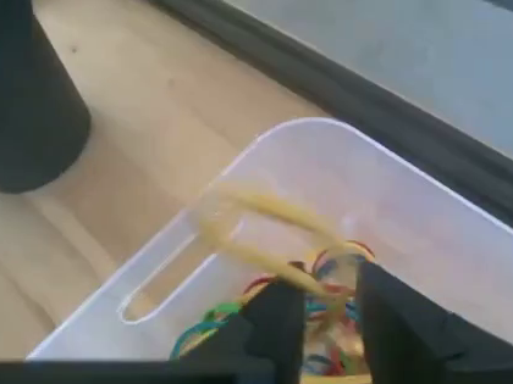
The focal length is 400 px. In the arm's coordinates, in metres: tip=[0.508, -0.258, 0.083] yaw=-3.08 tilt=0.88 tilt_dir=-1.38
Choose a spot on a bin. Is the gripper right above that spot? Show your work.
Bin: pixel (457, 268)
Spot straight below the gripper: (345, 341)
Error right in the image ≈ 0.054 m
Error up in the image ≈ 0.031 m
Image right, in the arm's axes = (cos(yaw), sin(yaw)) = (cos(-3.08), sin(-3.08)) = (-0.998, -0.062)
Image up, in the arm's axes = (-sin(yaw), cos(yaw)) = (0.062, -0.998)
Move = error right × image right + error up × image up = 0.054 × (-0.998, -0.062) + 0.031 × (0.062, -0.998) = (-0.052, -0.034) m
Target = tip + move = (0.508, -0.258) + (-0.052, -0.034) = (0.456, -0.292) m
Distance to move = √((-0.052)² + (-0.034)²) = 0.062 m
Lined up (within 0.02 m)? 0.062 ≥ 0.02, so no
